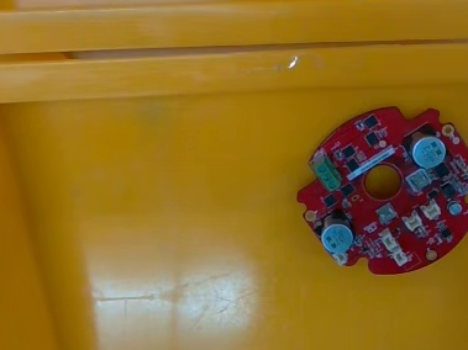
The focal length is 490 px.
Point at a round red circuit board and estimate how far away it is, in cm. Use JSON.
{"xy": [387, 190], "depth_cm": 26.2}
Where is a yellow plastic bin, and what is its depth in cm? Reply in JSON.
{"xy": [138, 252], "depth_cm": 27.4}
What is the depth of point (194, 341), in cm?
29.8
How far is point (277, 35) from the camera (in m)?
0.172
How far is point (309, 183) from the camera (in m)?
0.262
